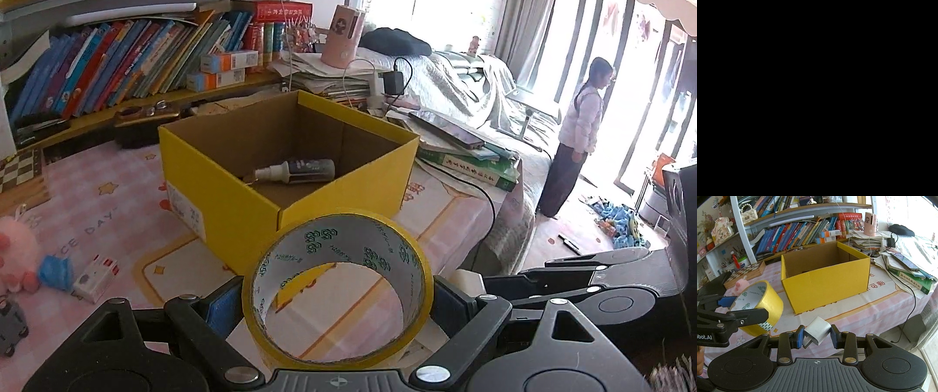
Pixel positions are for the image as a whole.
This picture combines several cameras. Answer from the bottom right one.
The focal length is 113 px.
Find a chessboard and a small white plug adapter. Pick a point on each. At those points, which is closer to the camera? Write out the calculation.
Chessboard: at (746, 272), depth ≈ 53.9 cm
Small white plug adapter: at (817, 330), depth ≈ 12.5 cm
Compare the depths: 12.5 < 53.9
Closer: small white plug adapter
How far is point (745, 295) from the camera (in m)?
0.169
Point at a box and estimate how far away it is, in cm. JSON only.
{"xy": [825, 286], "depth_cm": 28.2}
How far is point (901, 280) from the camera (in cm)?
34.4
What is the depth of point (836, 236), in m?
0.740
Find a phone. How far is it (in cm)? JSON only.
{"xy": [904, 262], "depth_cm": 35.2}
